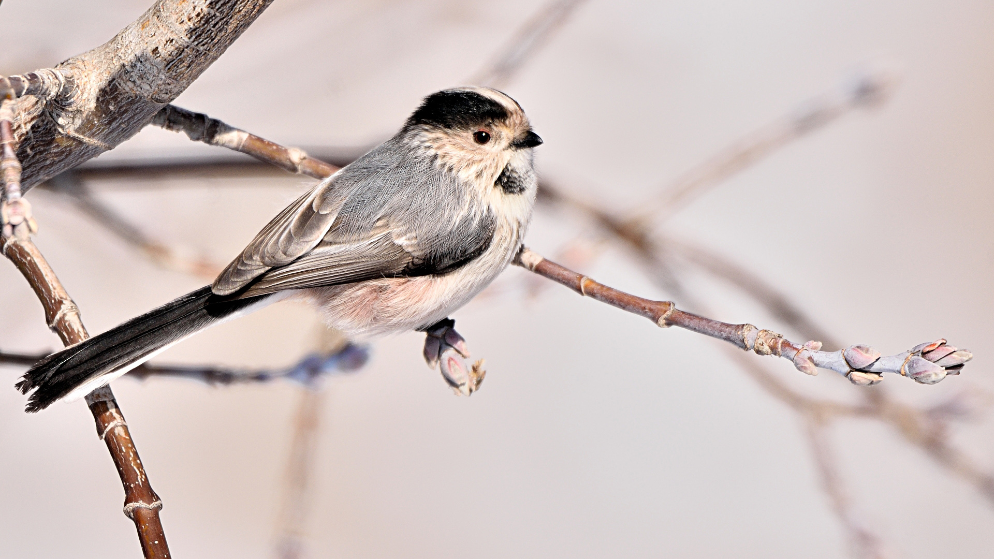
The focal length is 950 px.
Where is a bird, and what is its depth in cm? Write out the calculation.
Location: (357, 246)
Edge pixels: (27, 405), (540, 142)
Span in pixels = √((540 - 27)² + (405 - 142)²) = 576 px
Physical span ≈ 13.5 cm
Depth = focal length × physical span / span in pixels = 950 × 13.5 / 576 = 22.3 cm
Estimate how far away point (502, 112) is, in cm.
23.1
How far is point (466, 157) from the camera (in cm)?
23.3
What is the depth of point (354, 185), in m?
0.22
